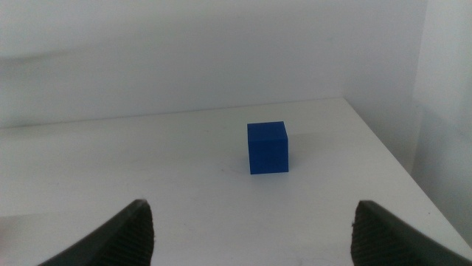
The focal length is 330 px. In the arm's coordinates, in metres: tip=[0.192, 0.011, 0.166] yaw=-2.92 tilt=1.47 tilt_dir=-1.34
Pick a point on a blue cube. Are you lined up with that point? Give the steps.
Blue cube: at (268, 139)
Where the gripper would land, going straight down: below the image
Error right in the image ≈ 0.026 m
Error up in the image ≈ 0.287 m
Image right, in the arm's axes = (cos(yaw), sin(yaw)) = (cos(-2.92), sin(-2.92)) = (-0.976, -0.220)
Image up, in the arm's axes = (-sin(yaw), cos(yaw)) = (0.220, -0.976)
Move = error right * image right + error up * image up = 0.026 * (-0.976, -0.220) + 0.287 * (0.220, -0.976) = (0.038, -0.286) m
New position = tip + move = (0.192, 0.011) + (0.038, -0.286) = (0.230, -0.275) m
Length of the move = sqrt(0.038^2 + (-0.286)^2) = 0.289 m
Lined up (within 0.02 m)? 0.289 >= 0.02, so no
